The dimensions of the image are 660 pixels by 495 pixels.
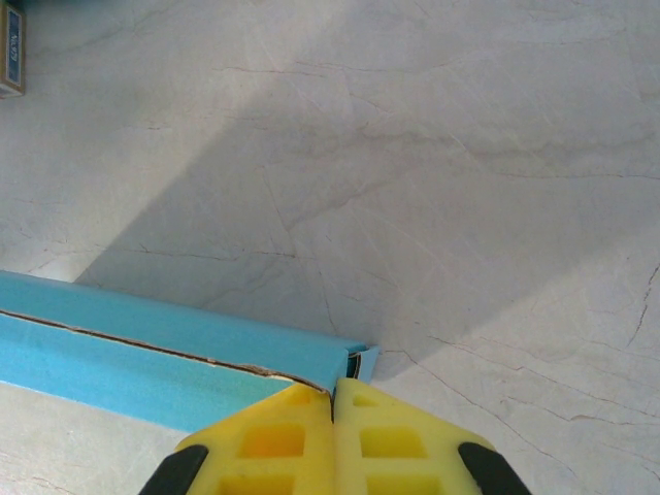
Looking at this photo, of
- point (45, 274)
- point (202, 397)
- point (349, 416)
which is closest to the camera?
point (349, 416)

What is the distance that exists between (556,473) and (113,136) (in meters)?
0.327

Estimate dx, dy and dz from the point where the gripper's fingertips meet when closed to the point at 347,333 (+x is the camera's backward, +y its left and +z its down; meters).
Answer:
(-0.138, -0.011, 0.013)

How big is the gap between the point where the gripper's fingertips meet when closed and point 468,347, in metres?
0.148

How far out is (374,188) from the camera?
0.233m

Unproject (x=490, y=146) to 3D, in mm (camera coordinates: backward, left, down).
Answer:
(-224, -92, -57)

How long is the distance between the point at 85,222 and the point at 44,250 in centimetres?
3.5

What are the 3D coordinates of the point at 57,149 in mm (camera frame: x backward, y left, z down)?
(-275, 184, -68)

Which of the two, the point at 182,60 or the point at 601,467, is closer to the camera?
the point at 601,467

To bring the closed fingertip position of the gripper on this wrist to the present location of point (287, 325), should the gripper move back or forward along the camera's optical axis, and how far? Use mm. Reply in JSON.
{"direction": "forward", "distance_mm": 144}

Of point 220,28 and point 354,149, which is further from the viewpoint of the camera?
point 220,28

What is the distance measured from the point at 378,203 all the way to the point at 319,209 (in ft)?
0.115

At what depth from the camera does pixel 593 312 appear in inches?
8.20

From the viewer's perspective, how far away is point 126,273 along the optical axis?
0.258 meters

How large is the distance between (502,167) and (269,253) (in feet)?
0.461

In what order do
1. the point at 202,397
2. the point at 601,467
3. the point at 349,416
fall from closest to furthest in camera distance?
the point at 349,416, the point at 202,397, the point at 601,467

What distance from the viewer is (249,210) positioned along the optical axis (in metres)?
0.246

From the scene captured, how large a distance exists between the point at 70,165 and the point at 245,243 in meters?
0.138

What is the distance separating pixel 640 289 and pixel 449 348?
101 mm

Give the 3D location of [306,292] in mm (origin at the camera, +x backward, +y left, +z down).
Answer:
(-236, 11, 25)

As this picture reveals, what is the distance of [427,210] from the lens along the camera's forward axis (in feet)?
0.746

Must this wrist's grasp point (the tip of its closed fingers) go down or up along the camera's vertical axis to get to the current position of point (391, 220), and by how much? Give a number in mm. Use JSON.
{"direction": "up", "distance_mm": 51}

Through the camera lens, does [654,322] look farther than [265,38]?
No

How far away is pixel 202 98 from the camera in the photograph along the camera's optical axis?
25.8 centimetres

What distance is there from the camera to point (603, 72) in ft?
0.708

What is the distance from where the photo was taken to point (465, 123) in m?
0.227

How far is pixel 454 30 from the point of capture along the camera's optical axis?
0.762 ft
